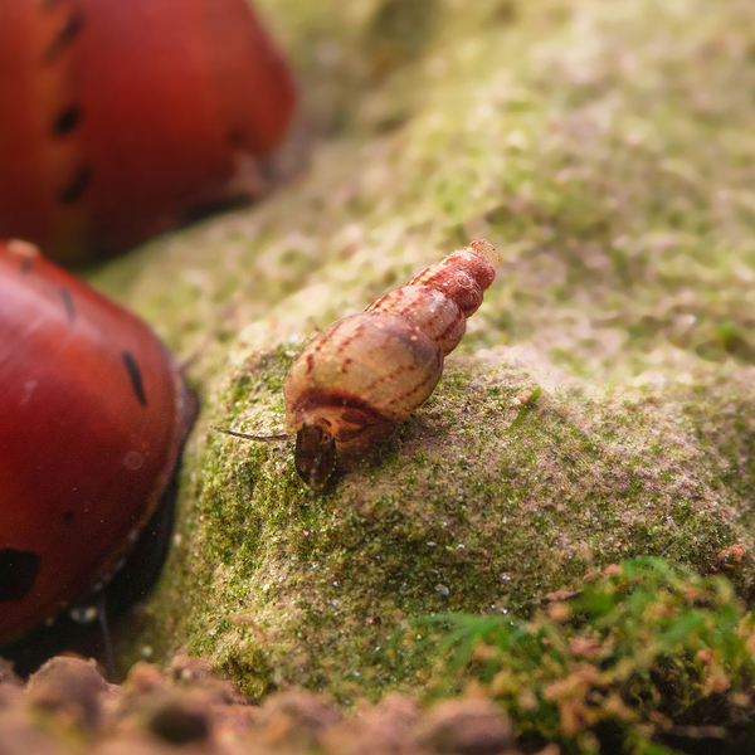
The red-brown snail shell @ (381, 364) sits 0.040 m from the camera.
